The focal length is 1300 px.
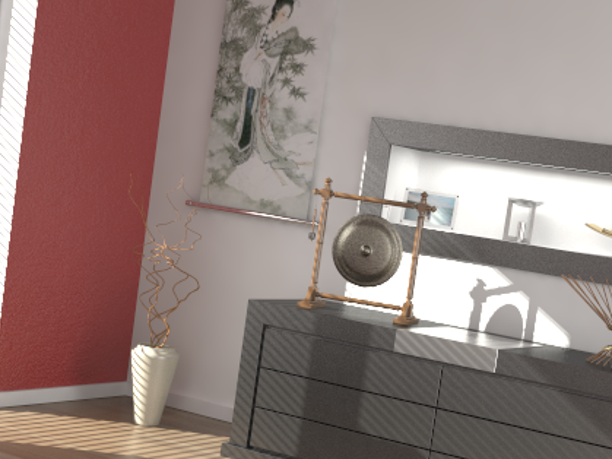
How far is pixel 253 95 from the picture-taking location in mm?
5615

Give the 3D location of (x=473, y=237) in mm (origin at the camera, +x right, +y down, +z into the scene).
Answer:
(653, 31, 5009)

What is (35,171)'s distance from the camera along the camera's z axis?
17.5 feet

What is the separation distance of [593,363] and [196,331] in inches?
80.2

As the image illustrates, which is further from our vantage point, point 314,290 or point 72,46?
point 72,46

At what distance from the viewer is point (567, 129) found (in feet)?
15.9

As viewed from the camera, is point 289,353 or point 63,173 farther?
point 63,173

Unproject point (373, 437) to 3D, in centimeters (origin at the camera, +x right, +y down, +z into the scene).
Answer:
(24, 74, 459)

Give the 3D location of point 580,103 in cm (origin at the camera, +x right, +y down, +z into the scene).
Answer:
(103, -47, 481)

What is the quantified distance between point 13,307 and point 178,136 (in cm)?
108

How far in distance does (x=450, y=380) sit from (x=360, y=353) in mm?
376

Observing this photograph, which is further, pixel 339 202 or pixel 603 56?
pixel 339 202

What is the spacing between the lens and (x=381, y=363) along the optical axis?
459cm

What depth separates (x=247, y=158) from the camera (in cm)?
562

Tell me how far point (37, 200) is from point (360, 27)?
1481mm

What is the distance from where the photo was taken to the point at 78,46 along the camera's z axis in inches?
214

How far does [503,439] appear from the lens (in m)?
4.31

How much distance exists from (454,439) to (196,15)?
2388mm

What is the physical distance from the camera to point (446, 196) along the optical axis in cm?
526

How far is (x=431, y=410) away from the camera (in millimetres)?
4470

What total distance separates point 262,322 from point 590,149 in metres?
1.38
